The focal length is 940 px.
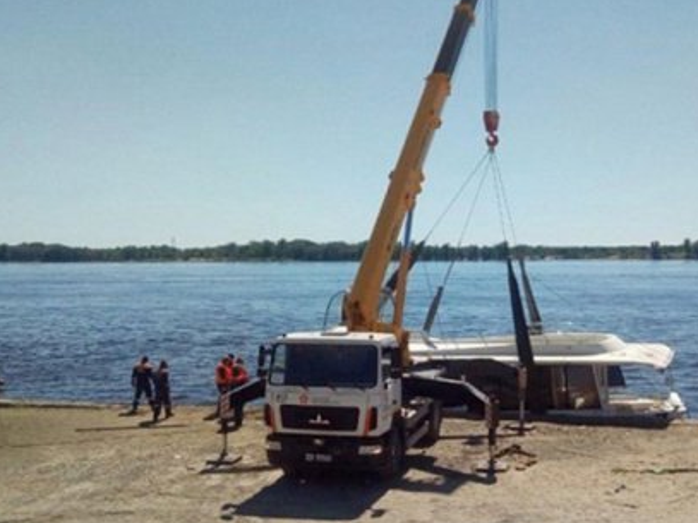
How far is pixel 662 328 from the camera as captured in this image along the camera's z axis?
6687cm

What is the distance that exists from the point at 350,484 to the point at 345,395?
191cm

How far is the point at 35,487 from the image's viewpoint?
16921mm

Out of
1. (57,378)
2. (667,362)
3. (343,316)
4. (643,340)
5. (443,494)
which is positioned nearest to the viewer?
(443,494)

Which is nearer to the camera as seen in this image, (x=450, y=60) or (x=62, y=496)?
(x=62, y=496)

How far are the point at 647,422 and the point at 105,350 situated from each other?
39.6 m

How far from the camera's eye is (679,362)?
4745 cm

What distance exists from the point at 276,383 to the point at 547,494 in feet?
16.5

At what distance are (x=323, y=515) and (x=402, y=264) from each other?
7.37 meters

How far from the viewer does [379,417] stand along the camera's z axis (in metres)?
16.1

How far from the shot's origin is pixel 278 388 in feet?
53.9

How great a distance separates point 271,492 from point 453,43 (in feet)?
34.2

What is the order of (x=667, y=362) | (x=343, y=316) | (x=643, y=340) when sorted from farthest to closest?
(x=643, y=340)
(x=667, y=362)
(x=343, y=316)

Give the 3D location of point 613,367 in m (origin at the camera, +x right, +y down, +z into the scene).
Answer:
(7.64, 3.08, 26.69)

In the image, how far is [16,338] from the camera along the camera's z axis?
63.9 m

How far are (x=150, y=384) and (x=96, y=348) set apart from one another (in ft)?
108

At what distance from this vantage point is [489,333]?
63411mm

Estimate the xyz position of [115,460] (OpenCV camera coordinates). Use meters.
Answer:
(-4.62, 3.96, 19.07)

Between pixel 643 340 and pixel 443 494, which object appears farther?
pixel 643 340

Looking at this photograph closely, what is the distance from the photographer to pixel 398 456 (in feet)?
56.4

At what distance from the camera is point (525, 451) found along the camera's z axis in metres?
19.2

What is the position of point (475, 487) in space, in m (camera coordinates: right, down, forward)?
(2.23, 3.98, 16.38)

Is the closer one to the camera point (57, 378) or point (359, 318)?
point (359, 318)
